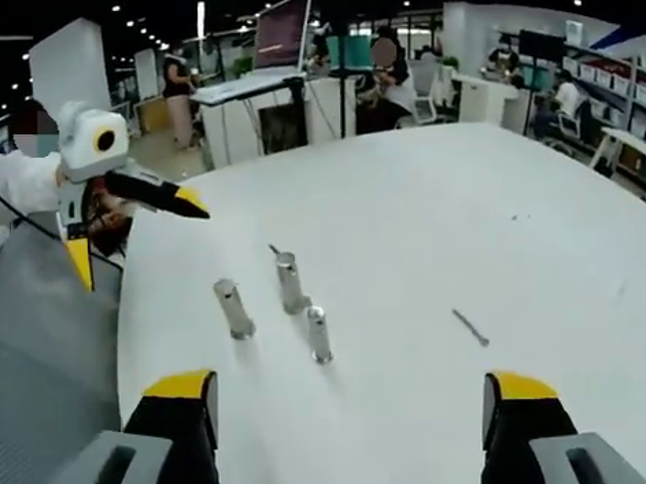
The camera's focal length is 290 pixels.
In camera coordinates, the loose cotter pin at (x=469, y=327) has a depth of 249 millimeters.
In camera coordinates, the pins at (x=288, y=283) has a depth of 262 millimeters.
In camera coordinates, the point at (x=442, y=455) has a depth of 158 millimeters.
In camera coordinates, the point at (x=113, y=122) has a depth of 214 millimeters.
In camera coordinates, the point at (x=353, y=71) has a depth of 1704 millimeters.
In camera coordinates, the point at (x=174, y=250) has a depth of 386 millimeters.
